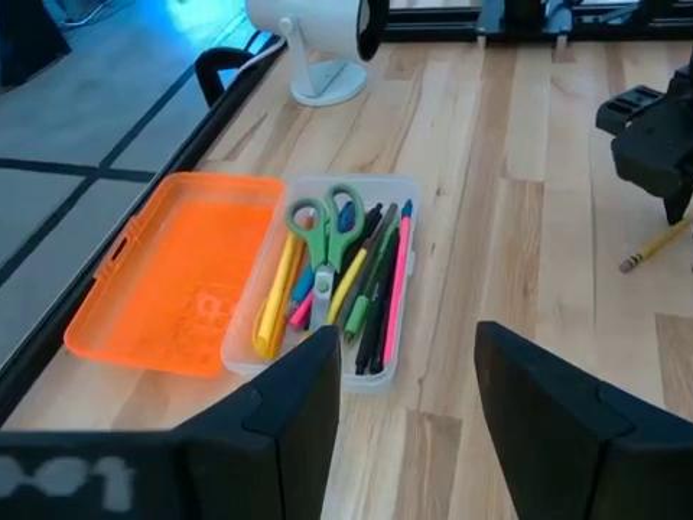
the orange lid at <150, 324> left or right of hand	left
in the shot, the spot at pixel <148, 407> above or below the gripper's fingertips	below
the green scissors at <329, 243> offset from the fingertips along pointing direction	0.302 metres
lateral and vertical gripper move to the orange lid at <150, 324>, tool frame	left 0.207 metres / down 0.137 metres
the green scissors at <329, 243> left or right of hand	left
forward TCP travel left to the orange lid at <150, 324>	0.276 metres
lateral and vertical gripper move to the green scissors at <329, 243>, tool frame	left 0.047 metres / down 0.069 metres
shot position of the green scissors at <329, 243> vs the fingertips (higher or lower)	higher
